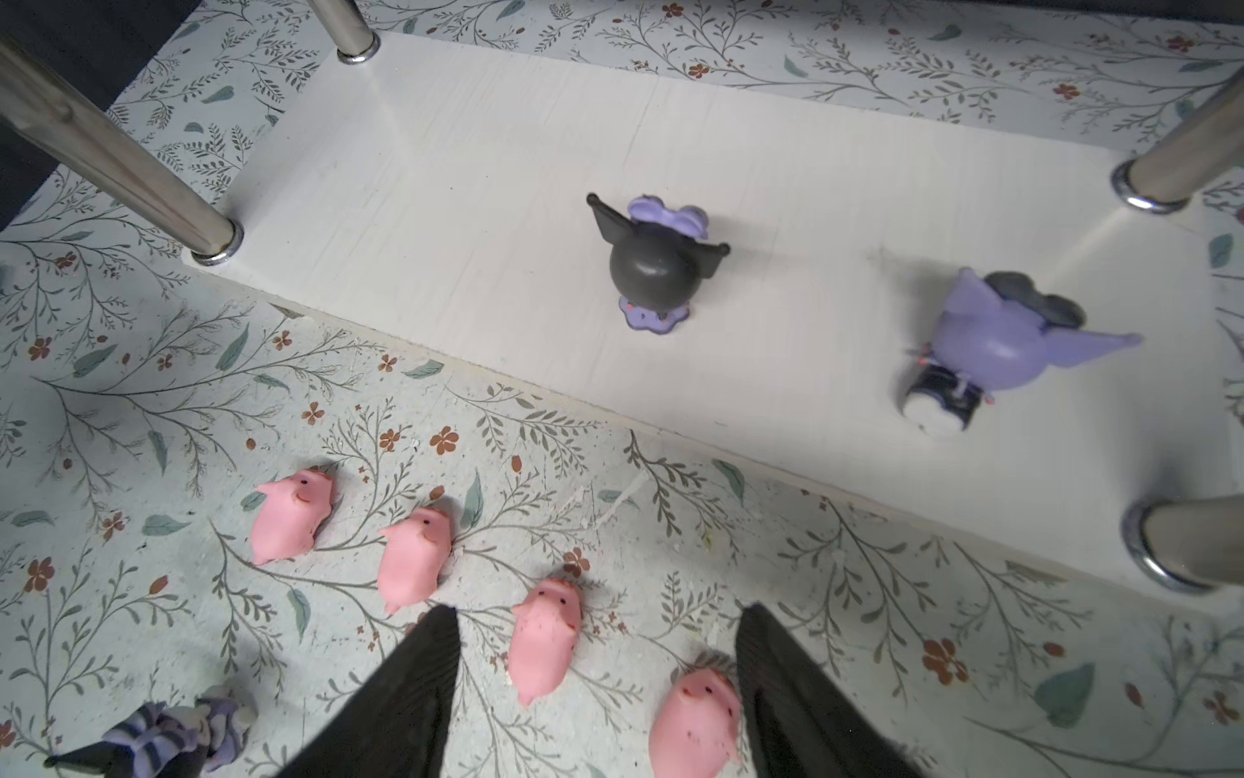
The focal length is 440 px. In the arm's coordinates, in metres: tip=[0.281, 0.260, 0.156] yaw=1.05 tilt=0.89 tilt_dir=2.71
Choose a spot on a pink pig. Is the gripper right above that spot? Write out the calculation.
Pink pig: at (543, 639)
Spot straight below the gripper: (626, 604)
Gap right in the image: about -0.038 m
Gap up in the image: about -0.012 m
Image right, in the arm's axes = (cos(yaw), sin(yaw)) = (cos(1.05), sin(1.05)) = (0.498, 0.867)
Image up, in the arm's axes = (-sin(yaw), cos(yaw)) = (-0.867, 0.498)
Move = gap right * image right + gap up * image up = -0.038 * (0.498, 0.867) + (-0.012) * (-0.867, 0.498) = (-0.009, -0.039) m
New position = tip + move = (0.281, 0.260) + (-0.009, -0.039) = (0.272, 0.221) m
Length of the move = sqrt((-0.009)^2 + (-0.039)^2) = 0.040 m
Lined up (within 0.02 m)? 0.040 >= 0.02, so no
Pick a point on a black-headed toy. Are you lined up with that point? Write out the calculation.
Black-headed toy: at (656, 263)
Spot straight below the gripper: (626, 604)
Gap right in the image: about 0.020 m
Gap up in the image: about 0.110 m
Image right, in the arm's axes = (cos(yaw), sin(yaw)) = (cos(1.05), sin(1.05)) = (0.498, 0.867)
Image up, in the arm's axes = (-sin(yaw), cos(yaw)) = (-0.867, 0.498)
Move = gap right * image right + gap up * image up = 0.020 * (0.498, 0.867) + 0.110 * (-0.867, 0.498) = (-0.085, 0.072) m
New position = tip + move = (0.281, 0.260) + (-0.085, 0.072) = (0.196, 0.332) m
Length of the move = sqrt((-0.085)^2 + 0.072^2) = 0.111 m
Lined up (within 0.02 m)? 0.111 >= 0.02, so no
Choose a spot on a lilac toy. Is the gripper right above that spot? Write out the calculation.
Lilac toy: at (996, 337)
Spot straight below the gripper: (626, 604)
Gap right in the image: about 0.138 m
Gap up in the image: about 0.081 m
Image right, in the arm's axes = (cos(yaw), sin(yaw)) = (cos(1.05), sin(1.05)) = (0.498, 0.867)
Image up, in the arm's axes = (-sin(yaw), cos(yaw)) = (-0.867, 0.498)
Move = gap right * image right + gap up * image up = 0.138 * (0.498, 0.867) + 0.081 * (-0.867, 0.498) = (-0.002, 0.160) m
New position = tip + move = (0.281, 0.260) + (-0.002, 0.160) = (0.279, 0.420) m
Length of the move = sqrt((-0.002)^2 + 0.160^2) = 0.160 m
Lined up (within 0.02 m)? 0.160 >= 0.02, so no
